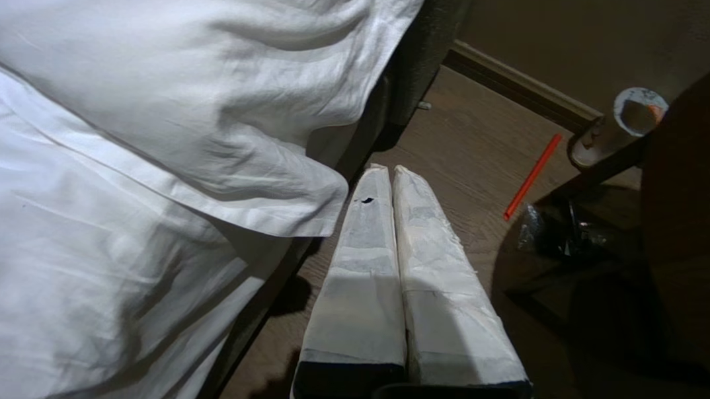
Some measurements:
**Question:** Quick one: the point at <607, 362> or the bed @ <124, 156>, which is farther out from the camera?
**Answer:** point at <607, 362>

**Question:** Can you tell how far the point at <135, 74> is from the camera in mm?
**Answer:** 238

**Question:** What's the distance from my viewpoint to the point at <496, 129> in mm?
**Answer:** 949

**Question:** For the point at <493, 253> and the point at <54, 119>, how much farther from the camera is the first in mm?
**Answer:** 627

